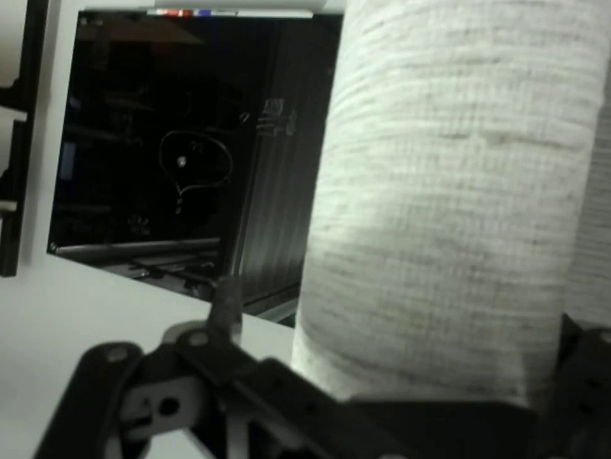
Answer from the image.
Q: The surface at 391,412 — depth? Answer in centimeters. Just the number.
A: 9.3
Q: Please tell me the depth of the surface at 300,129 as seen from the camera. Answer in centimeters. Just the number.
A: 142.0
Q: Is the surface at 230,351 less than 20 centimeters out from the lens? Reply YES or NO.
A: YES
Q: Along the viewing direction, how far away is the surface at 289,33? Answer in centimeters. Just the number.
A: 140.6
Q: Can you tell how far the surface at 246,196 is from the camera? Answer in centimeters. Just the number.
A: 149.6
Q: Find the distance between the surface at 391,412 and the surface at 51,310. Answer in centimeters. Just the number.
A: 184.3
